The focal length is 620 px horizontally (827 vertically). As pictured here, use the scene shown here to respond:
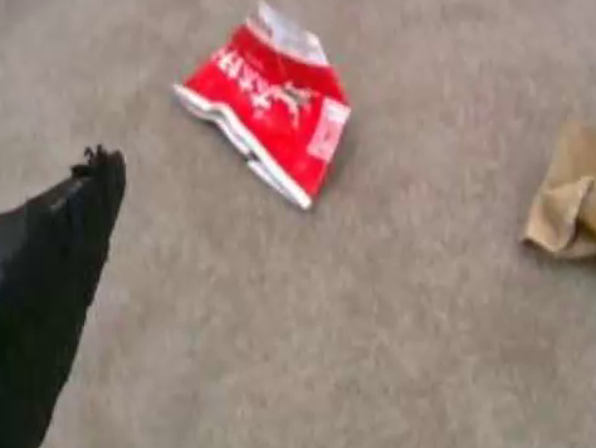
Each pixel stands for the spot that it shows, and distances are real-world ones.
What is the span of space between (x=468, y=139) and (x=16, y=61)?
430 millimetres

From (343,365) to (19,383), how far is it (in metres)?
0.300

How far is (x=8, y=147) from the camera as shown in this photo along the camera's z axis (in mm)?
523

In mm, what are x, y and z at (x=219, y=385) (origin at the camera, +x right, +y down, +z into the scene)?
(-47, 73, 379)

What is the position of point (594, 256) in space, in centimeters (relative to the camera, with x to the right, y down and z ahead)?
(20.4, 1.6, 41.1)

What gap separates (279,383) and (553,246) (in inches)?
7.50

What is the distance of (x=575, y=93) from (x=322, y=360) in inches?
11.69

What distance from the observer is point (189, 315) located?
1.346 feet

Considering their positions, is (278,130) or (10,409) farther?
(278,130)

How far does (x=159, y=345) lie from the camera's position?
0.399 m

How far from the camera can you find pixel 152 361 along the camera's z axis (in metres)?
0.392

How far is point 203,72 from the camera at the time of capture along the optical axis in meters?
0.538

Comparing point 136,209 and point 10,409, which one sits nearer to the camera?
point 10,409

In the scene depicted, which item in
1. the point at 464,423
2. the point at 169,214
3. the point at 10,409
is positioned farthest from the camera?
the point at 169,214

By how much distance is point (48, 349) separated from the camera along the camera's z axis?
0.329 ft

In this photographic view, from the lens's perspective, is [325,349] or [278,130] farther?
[278,130]

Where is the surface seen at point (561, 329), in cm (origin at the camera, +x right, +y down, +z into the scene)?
(16.7, 5.0, 38.0)

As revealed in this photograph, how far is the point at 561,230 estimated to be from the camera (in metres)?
0.393

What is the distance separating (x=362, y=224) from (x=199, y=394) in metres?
0.148

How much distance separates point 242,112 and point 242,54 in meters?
0.048

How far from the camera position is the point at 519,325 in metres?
0.385

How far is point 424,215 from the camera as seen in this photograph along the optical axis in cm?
44.4

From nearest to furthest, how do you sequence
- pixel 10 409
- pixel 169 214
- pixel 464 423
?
pixel 10 409 < pixel 464 423 < pixel 169 214
